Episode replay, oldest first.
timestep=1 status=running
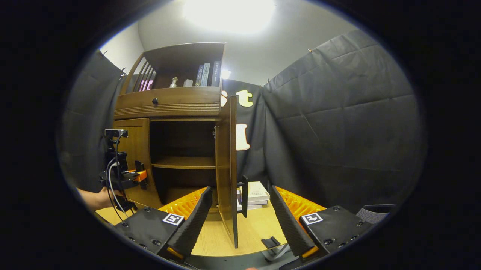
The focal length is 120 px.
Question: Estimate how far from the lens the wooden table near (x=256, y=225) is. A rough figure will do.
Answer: 0.45 m

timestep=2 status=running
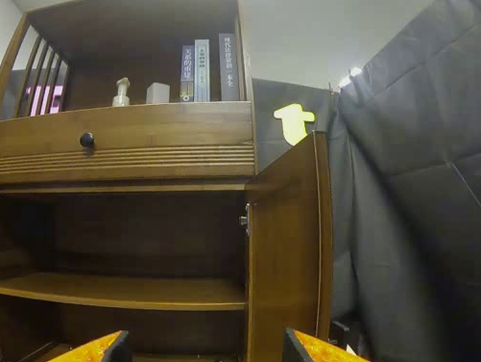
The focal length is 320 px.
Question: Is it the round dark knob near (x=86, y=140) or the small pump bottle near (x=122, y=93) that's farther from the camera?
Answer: the small pump bottle

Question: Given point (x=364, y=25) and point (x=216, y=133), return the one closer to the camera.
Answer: point (x=216, y=133)

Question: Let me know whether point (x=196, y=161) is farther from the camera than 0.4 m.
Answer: yes

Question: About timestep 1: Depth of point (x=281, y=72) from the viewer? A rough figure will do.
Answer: 1.06 m

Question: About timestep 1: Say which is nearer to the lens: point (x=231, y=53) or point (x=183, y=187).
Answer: point (x=183, y=187)

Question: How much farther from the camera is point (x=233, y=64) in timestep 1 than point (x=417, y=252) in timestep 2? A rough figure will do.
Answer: 0.60 m

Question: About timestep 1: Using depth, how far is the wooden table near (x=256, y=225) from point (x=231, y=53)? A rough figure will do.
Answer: 2.14 m

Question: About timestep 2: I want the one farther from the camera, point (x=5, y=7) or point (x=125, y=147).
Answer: point (x=5, y=7)

